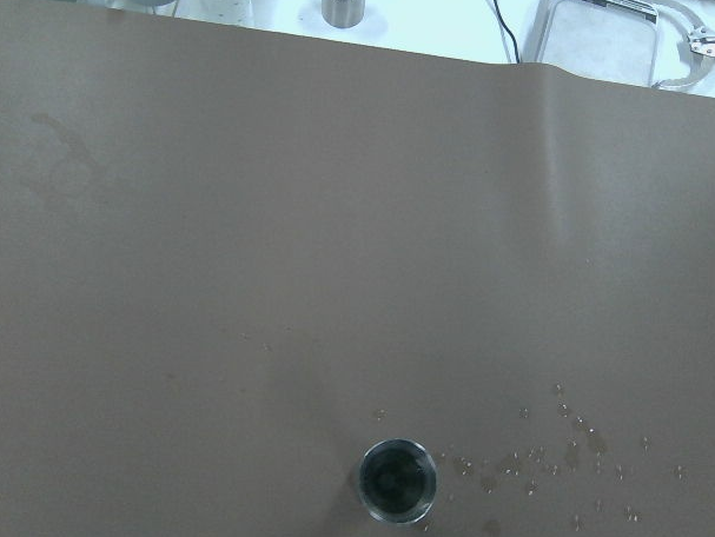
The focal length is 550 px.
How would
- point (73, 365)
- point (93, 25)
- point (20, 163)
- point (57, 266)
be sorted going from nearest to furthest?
point (73, 365) → point (57, 266) → point (20, 163) → point (93, 25)

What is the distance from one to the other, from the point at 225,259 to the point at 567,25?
1.754 ft

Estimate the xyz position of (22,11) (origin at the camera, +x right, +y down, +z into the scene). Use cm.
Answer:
(-35.4, -27.2, 57.2)

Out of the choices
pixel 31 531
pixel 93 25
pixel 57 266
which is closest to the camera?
pixel 31 531

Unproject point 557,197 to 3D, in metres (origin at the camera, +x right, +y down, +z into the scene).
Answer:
(0.193, -0.069, 0.531)

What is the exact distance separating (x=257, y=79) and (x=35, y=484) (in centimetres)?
41.2

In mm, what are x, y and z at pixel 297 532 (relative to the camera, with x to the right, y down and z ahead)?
(-45, 199, 411)

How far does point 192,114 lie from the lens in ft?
1.769

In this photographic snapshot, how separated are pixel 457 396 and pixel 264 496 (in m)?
0.173

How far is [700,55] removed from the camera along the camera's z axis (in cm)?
73.8

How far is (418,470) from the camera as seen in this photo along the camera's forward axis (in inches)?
13.07

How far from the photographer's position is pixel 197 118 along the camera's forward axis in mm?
538

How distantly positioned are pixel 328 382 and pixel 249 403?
0.066 meters

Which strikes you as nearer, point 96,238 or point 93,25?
point 96,238

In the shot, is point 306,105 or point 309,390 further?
point 306,105

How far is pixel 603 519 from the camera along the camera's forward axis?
42.7cm

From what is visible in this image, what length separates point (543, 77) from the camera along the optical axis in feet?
1.876

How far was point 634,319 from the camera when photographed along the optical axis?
49.0cm

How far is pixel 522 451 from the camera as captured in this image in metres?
0.442

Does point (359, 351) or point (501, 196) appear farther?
point (501, 196)

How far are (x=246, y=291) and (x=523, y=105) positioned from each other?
1.108 ft

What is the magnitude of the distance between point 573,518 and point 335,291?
0.860ft

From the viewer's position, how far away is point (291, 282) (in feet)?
1.584
